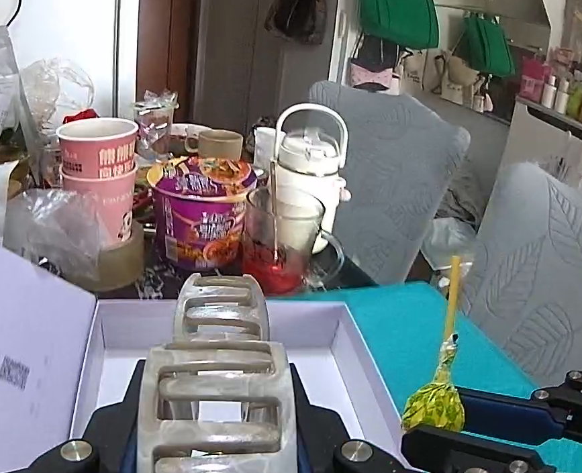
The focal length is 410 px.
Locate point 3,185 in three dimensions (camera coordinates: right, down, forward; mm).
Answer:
(-246, -50, 292)

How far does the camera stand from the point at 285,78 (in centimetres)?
240.8

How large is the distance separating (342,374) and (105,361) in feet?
0.699

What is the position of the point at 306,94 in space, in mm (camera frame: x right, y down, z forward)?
(104, -769, 2161)

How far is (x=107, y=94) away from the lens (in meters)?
0.849

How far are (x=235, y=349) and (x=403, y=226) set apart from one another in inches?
27.43

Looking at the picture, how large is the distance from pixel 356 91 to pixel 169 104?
449 millimetres

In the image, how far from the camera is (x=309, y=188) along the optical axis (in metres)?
0.516

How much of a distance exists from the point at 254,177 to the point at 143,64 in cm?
357.6

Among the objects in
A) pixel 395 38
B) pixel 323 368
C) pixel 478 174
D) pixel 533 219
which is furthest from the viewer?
pixel 478 174

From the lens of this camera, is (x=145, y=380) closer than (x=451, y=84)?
Yes

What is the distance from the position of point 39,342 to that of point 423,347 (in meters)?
0.366

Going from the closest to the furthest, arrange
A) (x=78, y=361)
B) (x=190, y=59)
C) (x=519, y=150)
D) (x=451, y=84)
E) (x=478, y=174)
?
(x=78, y=361) < (x=519, y=150) < (x=478, y=174) < (x=451, y=84) < (x=190, y=59)

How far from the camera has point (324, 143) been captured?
53.1cm

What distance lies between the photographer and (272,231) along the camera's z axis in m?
0.420

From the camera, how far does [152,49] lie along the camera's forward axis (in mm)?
3425

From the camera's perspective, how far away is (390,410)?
0.909 ft

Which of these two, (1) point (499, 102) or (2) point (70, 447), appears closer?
(2) point (70, 447)

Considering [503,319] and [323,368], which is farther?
[503,319]

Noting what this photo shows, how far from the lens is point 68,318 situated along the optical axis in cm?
26.8

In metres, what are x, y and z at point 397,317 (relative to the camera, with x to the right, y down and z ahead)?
(0.123, 0.089, 0.454)

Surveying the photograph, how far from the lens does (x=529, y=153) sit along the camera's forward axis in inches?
57.97

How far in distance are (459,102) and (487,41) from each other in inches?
17.44
